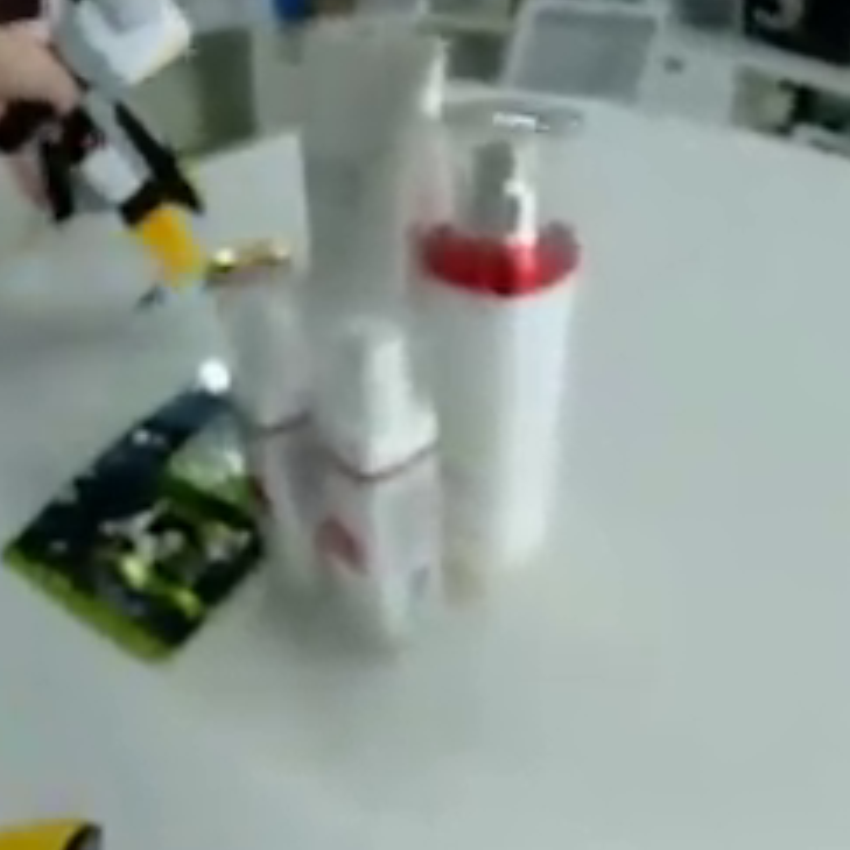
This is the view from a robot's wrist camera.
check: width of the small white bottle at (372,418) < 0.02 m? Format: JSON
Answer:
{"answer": false}
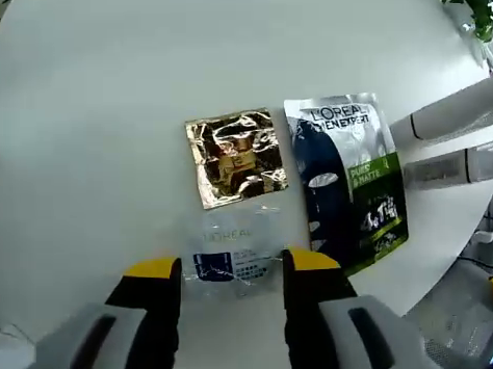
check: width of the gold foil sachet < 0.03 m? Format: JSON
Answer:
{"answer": false}
